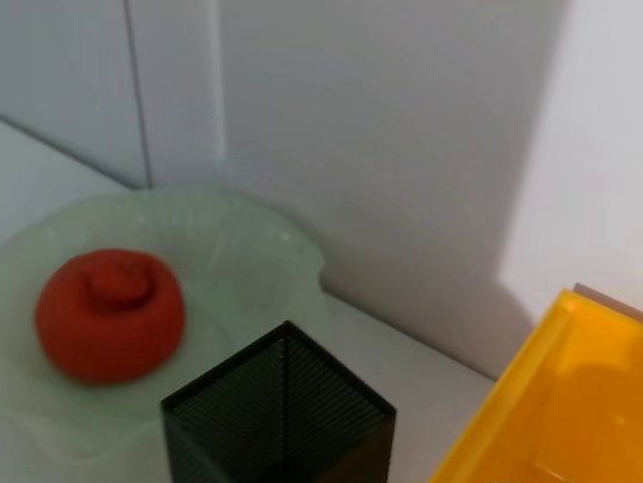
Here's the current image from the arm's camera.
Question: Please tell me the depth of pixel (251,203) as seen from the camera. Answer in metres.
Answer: 0.503 m

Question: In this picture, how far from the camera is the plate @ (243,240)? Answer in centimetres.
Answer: 49.6 cm

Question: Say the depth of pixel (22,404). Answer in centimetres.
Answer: 42.4 cm

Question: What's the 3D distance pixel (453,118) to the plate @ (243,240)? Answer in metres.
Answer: 0.181 m

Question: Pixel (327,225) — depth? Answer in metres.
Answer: 0.489 m

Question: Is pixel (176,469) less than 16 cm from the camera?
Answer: no

